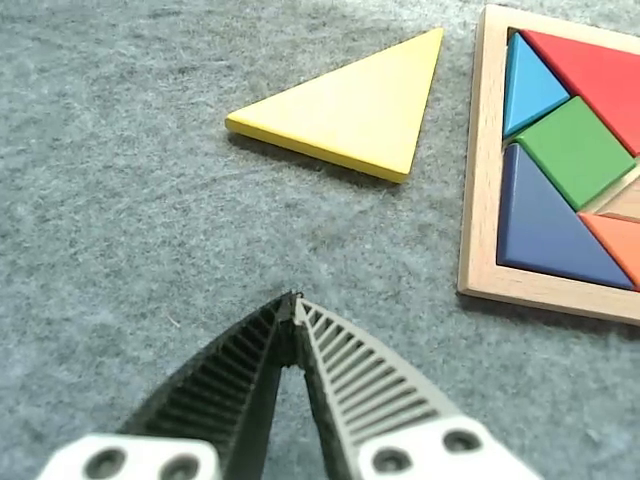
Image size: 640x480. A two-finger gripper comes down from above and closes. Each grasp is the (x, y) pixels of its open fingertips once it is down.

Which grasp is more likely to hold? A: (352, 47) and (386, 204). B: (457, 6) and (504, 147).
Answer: A

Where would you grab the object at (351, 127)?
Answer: [[322, 56], [418, 209]]

